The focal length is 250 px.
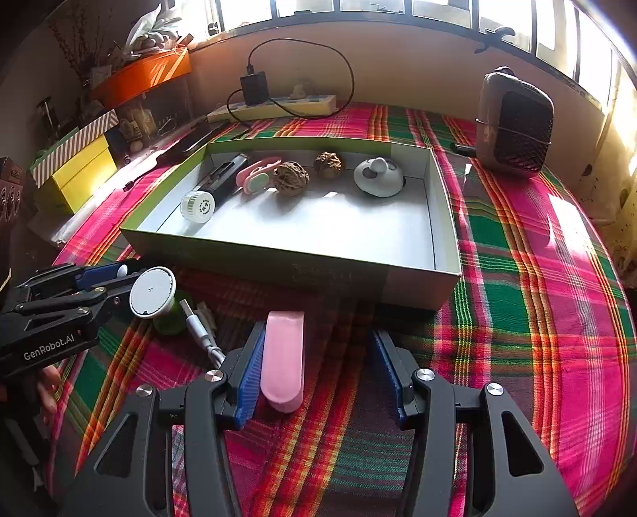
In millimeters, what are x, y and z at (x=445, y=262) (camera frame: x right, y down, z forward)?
(75, -3, 129)

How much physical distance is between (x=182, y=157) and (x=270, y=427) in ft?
1.19

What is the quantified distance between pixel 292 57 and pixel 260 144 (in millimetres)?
361

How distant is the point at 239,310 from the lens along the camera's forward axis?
0.14 m

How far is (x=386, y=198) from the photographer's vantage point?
19.8 cm

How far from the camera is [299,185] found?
0.20 metres

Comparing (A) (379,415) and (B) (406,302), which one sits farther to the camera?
(B) (406,302)

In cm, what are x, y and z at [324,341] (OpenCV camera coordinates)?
(0.4, 4.0, 12.8)

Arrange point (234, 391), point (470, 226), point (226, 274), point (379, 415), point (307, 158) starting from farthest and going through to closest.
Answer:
1. point (307, 158)
2. point (470, 226)
3. point (226, 274)
4. point (379, 415)
5. point (234, 391)

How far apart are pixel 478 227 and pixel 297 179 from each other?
0.16m

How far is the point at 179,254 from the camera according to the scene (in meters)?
0.15

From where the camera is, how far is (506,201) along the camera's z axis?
19.7 cm

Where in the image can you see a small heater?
(516, 123)

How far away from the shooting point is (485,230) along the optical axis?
0.565 feet

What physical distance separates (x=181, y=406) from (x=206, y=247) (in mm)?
95

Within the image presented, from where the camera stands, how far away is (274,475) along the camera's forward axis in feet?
0.27

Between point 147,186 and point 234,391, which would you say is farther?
point 147,186

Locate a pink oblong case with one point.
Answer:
(283, 360)

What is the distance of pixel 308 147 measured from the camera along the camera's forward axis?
8.64 inches
